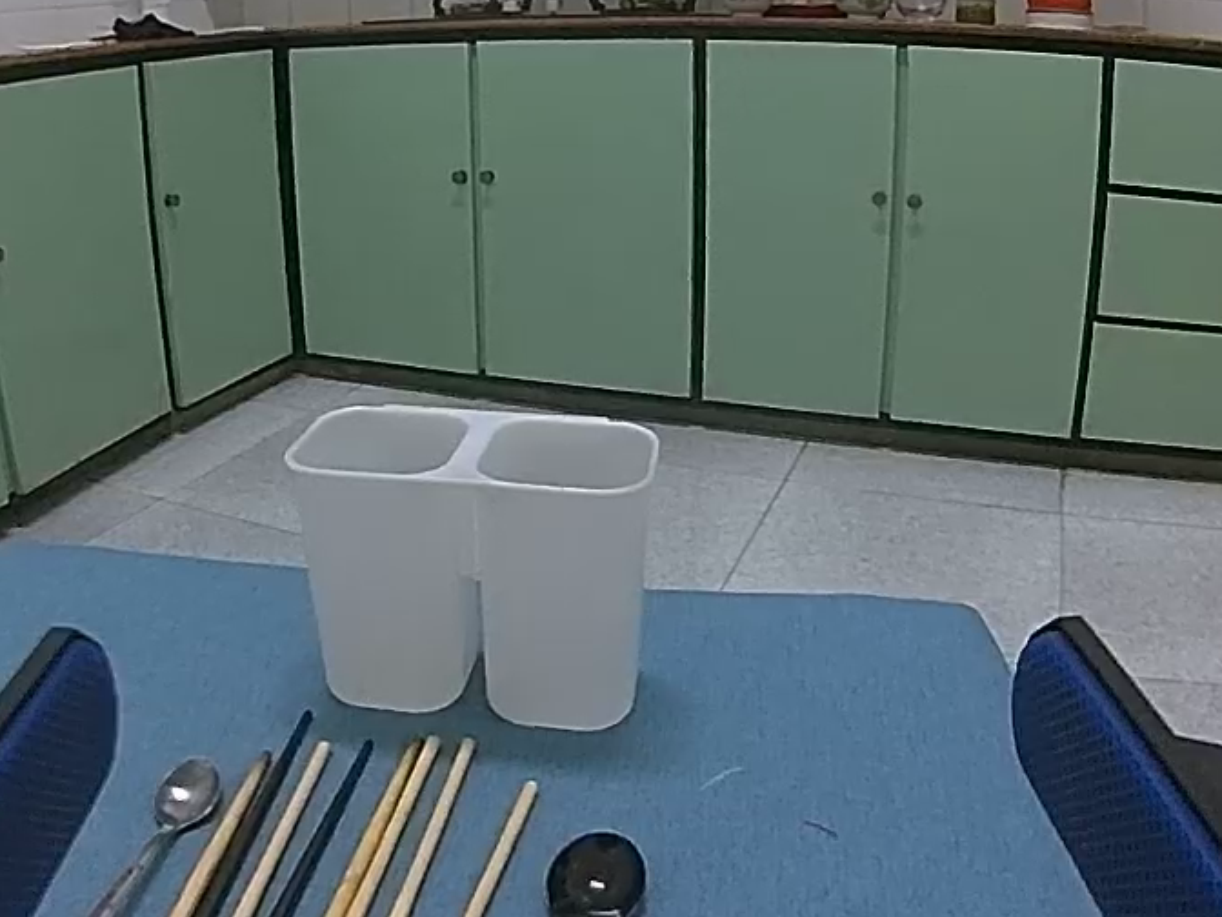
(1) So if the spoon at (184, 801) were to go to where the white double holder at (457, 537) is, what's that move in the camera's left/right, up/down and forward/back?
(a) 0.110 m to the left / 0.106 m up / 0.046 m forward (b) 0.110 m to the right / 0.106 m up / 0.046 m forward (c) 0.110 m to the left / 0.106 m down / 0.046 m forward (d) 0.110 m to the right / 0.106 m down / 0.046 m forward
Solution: b
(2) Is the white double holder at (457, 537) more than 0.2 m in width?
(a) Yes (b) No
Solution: b
